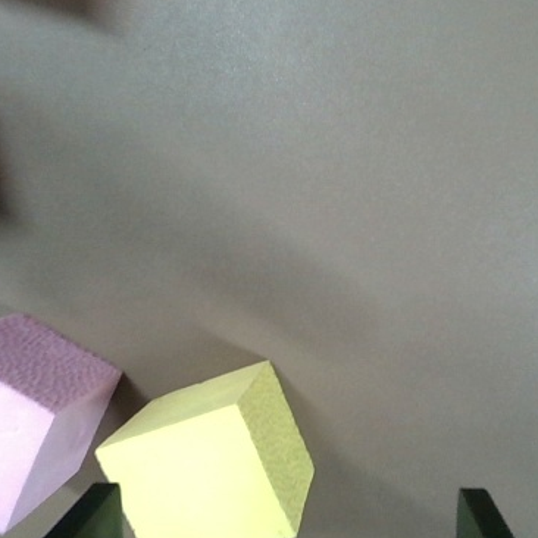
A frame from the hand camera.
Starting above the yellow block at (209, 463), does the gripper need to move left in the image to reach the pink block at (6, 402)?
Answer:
yes
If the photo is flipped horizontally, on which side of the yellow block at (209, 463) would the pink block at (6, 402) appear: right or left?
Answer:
right
